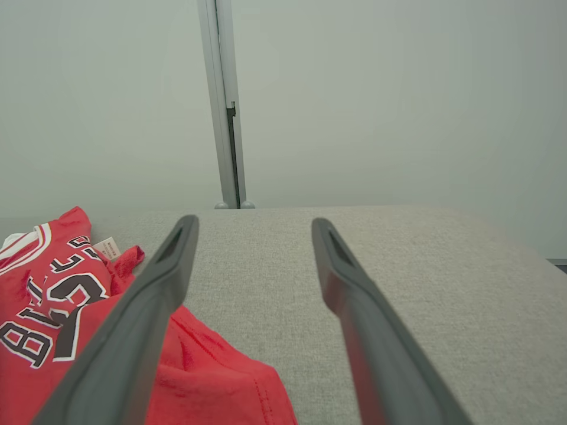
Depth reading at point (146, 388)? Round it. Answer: 6cm
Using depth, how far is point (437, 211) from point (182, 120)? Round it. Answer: 56cm
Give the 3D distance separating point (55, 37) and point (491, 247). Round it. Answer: 90cm
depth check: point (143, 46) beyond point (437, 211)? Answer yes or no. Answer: yes
